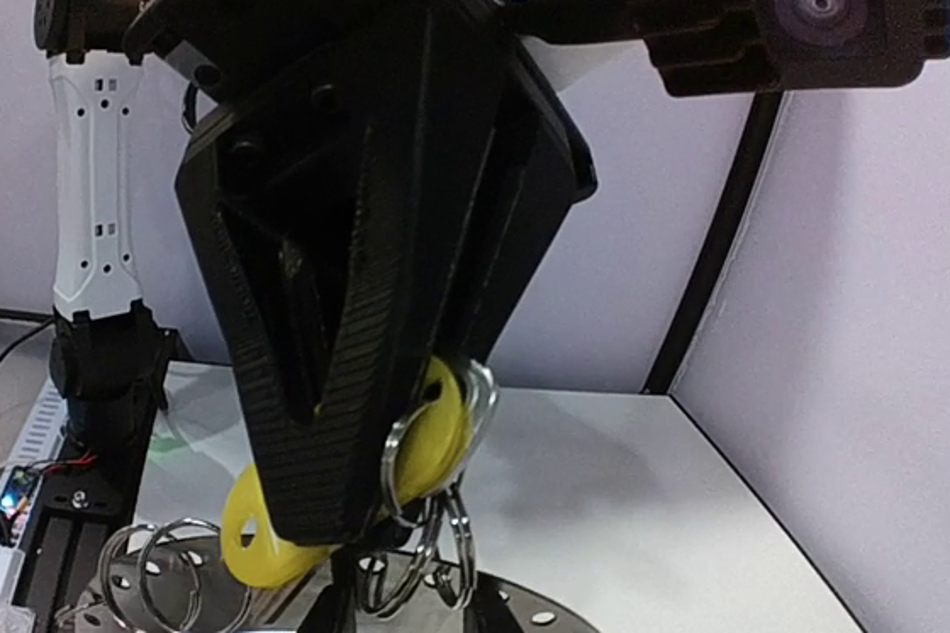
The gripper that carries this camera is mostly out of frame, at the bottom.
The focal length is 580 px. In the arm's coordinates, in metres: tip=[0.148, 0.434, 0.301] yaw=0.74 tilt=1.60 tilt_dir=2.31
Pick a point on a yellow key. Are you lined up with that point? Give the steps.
Yellow key: pixel (435, 425)
Going straight down, the gripper lands at: (413, 609)
Offset right in the picture ≈ -0.008 m, after correcting for the viewing angle (in raw pixels, the point is right of the landing spot)
Offset up in the picture ≈ -0.004 m
Picture right, in the arm's axes = (cos(yaw), sin(yaw)) = (cos(0.74), sin(0.74)) = (0.738, 0.674)
Picture up, in the arm's axes = (-sin(yaw), cos(yaw)) = (-0.674, 0.738)
Move = offset right * picture right + offset up * picture up = -0.008 * (0.738, 0.674) + (-0.004) * (-0.674, 0.738) = (-0.003, -0.008) m
New position = tip + move = (0.148, 0.434) + (-0.003, -0.008) = (0.145, 0.426) m
Length of the move = sqrt((-0.003)^2 + (-0.008)^2) = 0.009 m
Lined up (within 0.02 m)? 0.009 < 0.02, so yes
